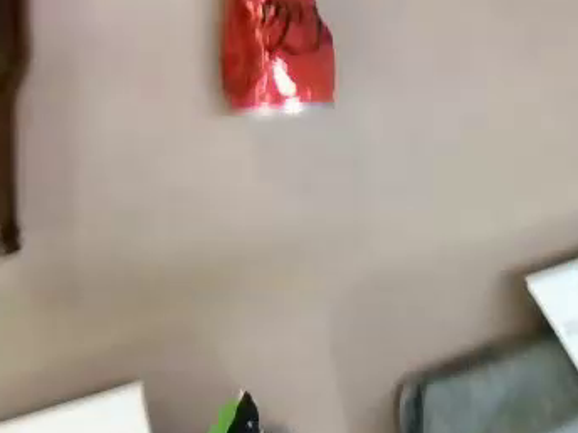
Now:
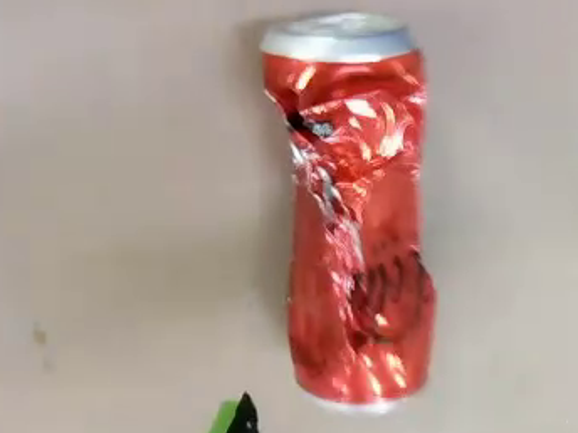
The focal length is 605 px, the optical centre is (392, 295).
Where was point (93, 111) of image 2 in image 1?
out of view
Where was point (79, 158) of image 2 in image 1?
out of view
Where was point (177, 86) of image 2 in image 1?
out of view
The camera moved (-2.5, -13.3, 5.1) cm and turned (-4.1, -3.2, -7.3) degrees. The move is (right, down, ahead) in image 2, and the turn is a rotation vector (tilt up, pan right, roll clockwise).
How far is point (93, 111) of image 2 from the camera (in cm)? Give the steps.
In image 1: out of view, so can't triangulate
Depth ≈ 15.9 cm
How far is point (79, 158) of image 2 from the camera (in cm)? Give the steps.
In image 1: out of view, so can't triangulate
Depth ≈ 16.2 cm
